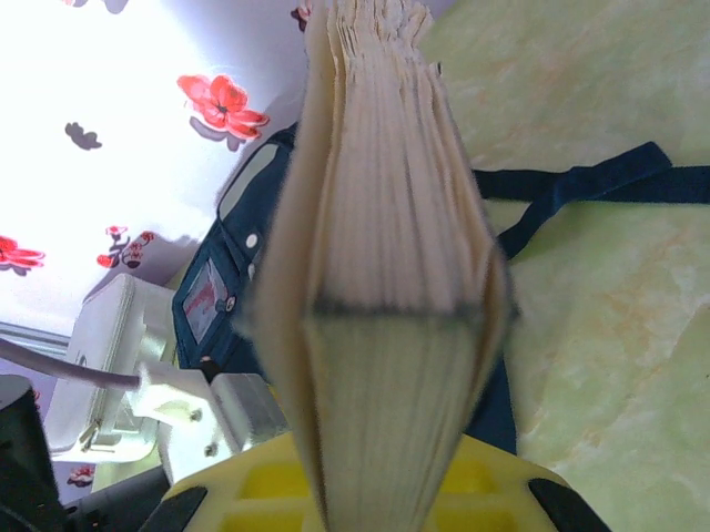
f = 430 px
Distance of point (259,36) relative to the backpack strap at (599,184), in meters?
0.394 meters.

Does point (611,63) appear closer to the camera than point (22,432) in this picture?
No.

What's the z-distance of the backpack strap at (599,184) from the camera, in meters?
0.278 meters.

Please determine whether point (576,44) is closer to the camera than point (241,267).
Yes.

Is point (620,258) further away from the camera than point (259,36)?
No.

